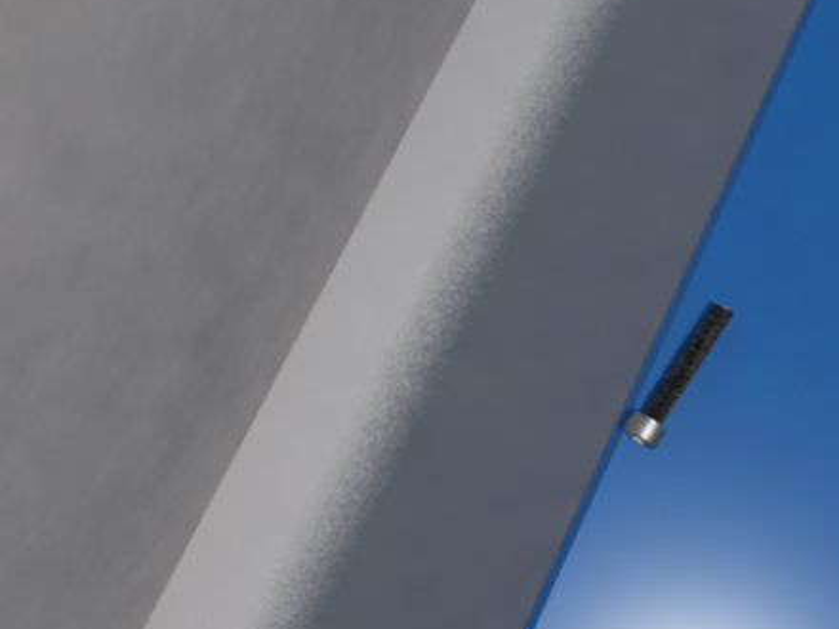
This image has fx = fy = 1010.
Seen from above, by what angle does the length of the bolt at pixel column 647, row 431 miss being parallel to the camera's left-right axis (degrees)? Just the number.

55

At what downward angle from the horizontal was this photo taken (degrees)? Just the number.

77

